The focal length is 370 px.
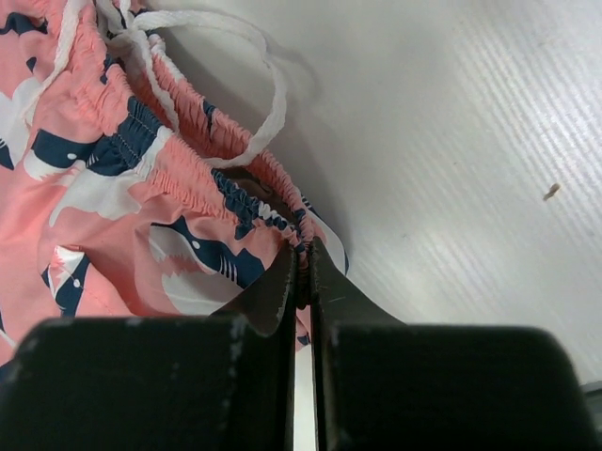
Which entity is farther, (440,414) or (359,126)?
(359,126)

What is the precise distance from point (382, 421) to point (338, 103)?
0.601 ft

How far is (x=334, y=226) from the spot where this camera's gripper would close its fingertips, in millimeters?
69

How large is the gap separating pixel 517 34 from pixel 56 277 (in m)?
0.249

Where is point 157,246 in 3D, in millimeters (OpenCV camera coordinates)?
(-67, 11, 166)

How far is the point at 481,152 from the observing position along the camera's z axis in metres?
0.181

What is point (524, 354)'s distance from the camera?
0.033 meters

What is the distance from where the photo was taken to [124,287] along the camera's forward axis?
177mm

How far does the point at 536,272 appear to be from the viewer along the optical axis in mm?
190

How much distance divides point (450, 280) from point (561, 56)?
0.118 meters

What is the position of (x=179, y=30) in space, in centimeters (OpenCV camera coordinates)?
(-7.0, -10.6, 20.3)

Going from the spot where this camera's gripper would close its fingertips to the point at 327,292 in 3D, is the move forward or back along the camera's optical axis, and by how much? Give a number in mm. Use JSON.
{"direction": "back", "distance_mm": 58}

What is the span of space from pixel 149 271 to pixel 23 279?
0.117 metres

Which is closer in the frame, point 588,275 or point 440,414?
point 440,414

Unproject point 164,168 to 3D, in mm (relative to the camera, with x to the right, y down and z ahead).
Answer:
(-64, -24, 164)

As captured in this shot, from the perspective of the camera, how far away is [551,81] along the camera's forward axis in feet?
0.541

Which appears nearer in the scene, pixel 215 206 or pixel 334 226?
pixel 215 206

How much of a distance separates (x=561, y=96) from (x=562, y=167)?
3.3cm

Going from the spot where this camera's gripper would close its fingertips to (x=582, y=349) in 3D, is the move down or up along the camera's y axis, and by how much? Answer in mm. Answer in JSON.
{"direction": "down", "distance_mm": 51}

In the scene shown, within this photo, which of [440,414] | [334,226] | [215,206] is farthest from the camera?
[334,226]

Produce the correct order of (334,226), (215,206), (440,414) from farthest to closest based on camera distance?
(334,226), (215,206), (440,414)

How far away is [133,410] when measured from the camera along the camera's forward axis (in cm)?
3.1

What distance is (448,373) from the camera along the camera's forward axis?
1.27 inches

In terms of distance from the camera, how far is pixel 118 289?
0.178 meters

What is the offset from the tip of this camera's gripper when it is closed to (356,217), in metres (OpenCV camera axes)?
(0.029, -0.020, 0.060)

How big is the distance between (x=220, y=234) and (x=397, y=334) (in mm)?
136

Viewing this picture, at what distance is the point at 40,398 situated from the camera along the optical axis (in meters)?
0.031
